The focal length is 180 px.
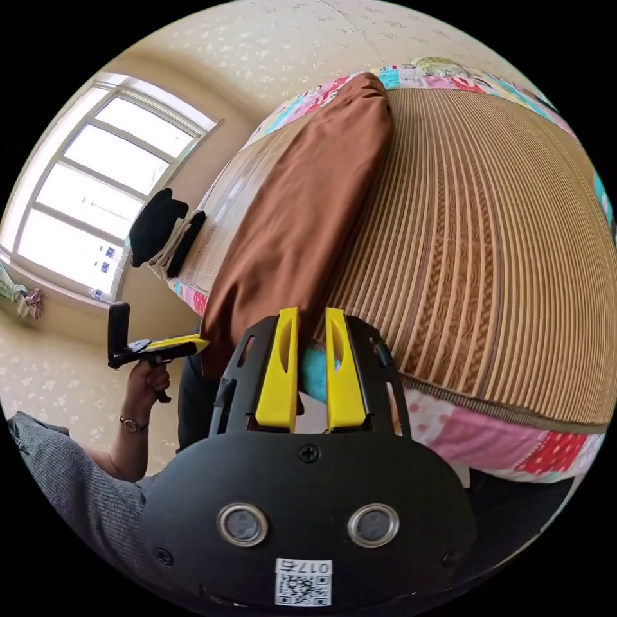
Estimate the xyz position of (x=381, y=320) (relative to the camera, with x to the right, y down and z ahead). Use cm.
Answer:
(6.9, 0.4, 16.3)

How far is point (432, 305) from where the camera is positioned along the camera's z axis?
0.455ft

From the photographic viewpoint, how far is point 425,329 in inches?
5.45

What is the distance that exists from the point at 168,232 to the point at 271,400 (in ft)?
2.96

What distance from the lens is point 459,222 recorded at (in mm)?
134

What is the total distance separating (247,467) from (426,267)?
0.633ft

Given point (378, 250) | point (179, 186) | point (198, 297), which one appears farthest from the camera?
point (179, 186)

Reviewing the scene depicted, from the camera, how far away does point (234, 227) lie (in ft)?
1.33

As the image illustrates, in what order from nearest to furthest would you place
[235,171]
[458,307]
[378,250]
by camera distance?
1. [458,307]
2. [378,250]
3. [235,171]

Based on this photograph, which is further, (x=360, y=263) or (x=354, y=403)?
(x=360, y=263)

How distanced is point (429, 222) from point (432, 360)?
142mm

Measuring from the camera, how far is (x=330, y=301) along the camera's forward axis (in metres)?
0.20

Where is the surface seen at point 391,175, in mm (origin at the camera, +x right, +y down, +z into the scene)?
(117, -199, 193)

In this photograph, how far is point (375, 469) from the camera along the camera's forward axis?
1.54 inches

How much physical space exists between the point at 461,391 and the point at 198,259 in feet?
2.29

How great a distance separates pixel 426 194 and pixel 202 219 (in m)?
0.84

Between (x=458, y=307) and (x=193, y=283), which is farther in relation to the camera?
(x=193, y=283)

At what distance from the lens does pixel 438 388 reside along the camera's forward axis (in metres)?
0.12

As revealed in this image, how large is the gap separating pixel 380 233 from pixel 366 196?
2.88 inches

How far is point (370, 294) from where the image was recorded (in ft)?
0.57

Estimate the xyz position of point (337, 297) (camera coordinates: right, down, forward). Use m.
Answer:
(0.031, -0.020, 0.195)

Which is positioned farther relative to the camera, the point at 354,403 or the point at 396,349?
the point at 396,349

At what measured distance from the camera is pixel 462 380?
0.11m
